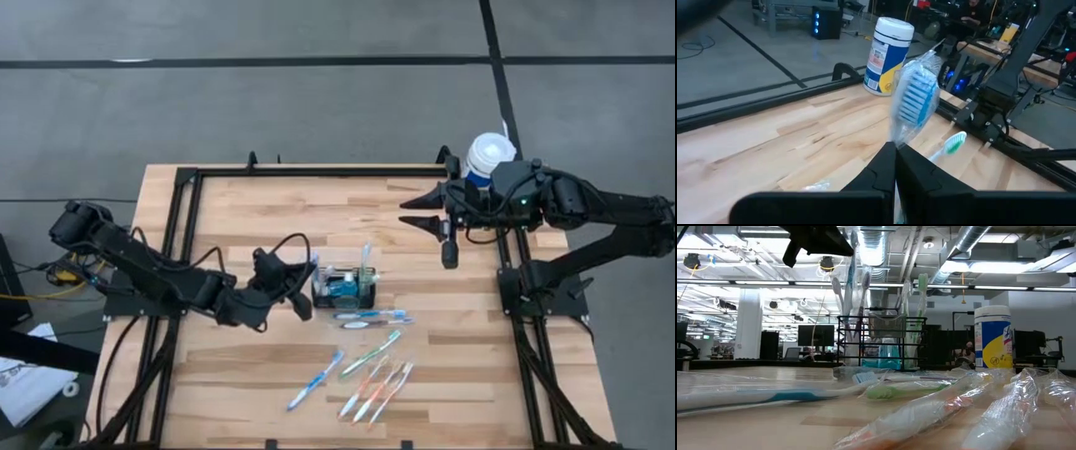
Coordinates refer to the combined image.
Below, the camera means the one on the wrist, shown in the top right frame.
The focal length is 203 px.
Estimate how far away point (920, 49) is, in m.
4.264
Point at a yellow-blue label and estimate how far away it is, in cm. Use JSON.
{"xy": [888, 56], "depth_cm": 55.9}
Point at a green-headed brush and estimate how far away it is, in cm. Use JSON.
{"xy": [951, 144], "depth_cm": 22.4}
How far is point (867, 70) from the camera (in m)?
0.622
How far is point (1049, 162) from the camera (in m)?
0.506
